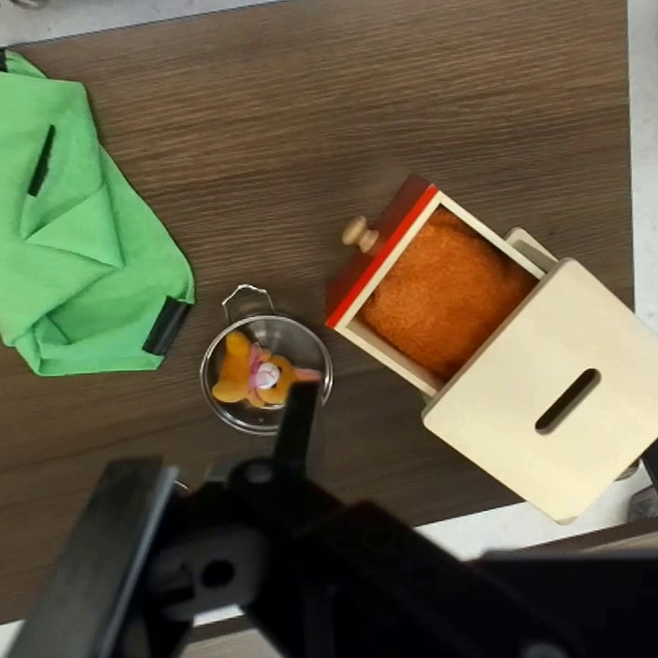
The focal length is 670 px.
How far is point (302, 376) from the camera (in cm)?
51.3
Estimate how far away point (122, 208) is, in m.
0.472
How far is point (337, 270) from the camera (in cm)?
51.2
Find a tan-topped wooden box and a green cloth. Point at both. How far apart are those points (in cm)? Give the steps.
Tan-topped wooden box: at (554, 408), depth ~ 46.7 cm
Green cloth: at (75, 259), depth ~ 46.5 cm
Gap across the image ~ 34.8 cm
Depth gap = 46.7 - 46.5 = 0.2 cm
Total distance = sqrt(gap across the image**2 + depth gap**2) = sqrt(34.8**2 + 0.2**2) = 34.8 cm
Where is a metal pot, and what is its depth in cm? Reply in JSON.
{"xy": [273, 330], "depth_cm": 51.1}
